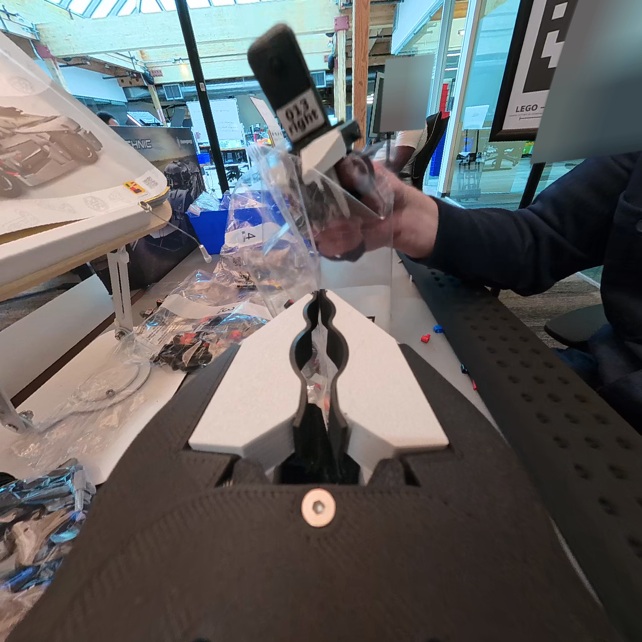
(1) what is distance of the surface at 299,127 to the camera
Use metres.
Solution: 0.270 m
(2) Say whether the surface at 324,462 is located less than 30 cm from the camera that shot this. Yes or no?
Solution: Yes
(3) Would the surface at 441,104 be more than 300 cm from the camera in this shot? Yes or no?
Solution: Yes
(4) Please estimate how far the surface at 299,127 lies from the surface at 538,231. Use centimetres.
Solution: 33.2 cm
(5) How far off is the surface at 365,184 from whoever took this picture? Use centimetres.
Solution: 23.1 cm
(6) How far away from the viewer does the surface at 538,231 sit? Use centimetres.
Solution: 35.9 cm
